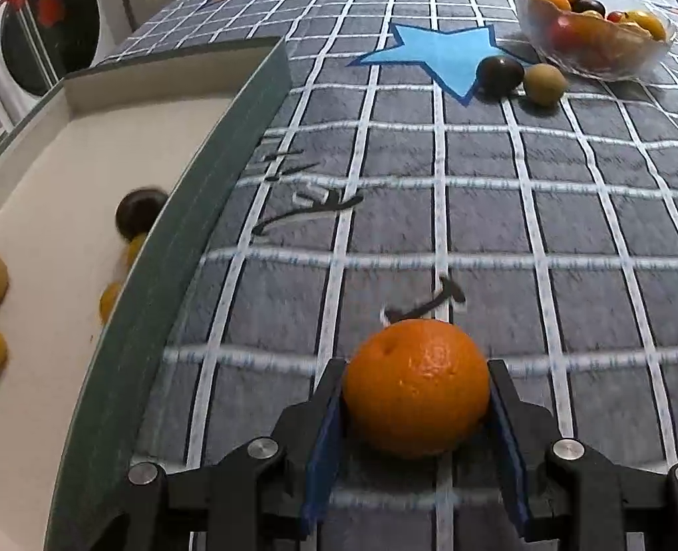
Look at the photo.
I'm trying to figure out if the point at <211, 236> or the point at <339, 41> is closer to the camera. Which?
the point at <211, 236>
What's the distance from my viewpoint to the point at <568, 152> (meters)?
0.176 m
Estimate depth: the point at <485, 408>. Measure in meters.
0.096 m
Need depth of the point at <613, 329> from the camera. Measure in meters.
0.123 m
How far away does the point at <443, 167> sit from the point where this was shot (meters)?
0.179 m
